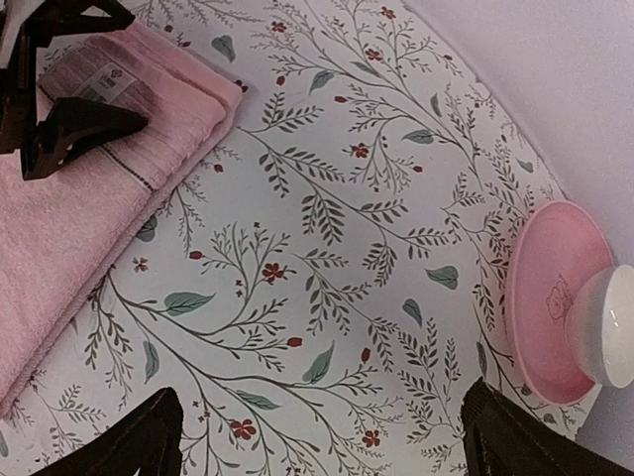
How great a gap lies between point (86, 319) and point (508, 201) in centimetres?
35.6

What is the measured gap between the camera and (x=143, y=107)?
19.9 cm

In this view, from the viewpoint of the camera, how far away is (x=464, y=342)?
0.241m

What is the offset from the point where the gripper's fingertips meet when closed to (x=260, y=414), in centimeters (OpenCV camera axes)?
(-3.9, 6.2, 10.1)

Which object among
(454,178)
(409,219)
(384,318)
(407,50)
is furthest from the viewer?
(407,50)

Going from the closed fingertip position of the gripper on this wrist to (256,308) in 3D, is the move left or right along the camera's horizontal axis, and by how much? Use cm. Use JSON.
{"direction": "left", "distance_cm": 4.1}

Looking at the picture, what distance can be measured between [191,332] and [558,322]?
0.323m

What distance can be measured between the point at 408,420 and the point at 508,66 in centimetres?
35.3

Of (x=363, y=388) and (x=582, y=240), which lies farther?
(x=582, y=240)

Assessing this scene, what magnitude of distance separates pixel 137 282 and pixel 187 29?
0.212m

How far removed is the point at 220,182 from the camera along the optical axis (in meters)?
0.220

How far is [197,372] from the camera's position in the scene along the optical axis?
0.626 feet

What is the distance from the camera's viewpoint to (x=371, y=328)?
22.5 cm

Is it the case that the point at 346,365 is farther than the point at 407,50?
No

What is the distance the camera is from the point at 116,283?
18.9 centimetres

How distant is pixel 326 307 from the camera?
22.0 cm

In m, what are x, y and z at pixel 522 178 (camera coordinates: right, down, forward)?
(0.206, -0.057, 0.295)

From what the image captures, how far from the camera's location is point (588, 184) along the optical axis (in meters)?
0.294

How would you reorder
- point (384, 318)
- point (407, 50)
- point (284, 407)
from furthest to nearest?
point (407, 50), point (384, 318), point (284, 407)

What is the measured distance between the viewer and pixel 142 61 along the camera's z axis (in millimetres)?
208

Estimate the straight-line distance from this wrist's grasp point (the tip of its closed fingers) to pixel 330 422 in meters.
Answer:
0.133

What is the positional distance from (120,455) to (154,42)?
274 millimetres

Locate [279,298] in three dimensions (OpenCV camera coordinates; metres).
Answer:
(-0.025, 0.041, 0.214)

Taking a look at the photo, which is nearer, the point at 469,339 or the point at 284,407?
the point at 284,407

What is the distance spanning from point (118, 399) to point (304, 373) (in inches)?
4.93

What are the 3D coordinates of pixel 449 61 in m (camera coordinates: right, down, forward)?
(0.137, -0.182, 0.304)

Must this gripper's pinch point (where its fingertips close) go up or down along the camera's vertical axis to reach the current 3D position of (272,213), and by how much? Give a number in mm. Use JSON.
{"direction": "up", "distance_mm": 67}
